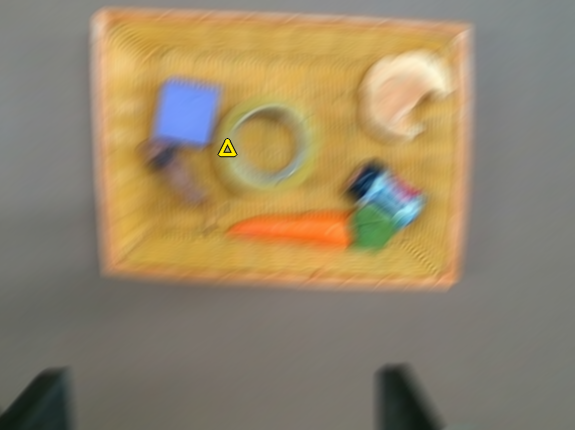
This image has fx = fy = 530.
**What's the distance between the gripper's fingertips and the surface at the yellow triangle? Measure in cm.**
Approximately 42.2 cm.

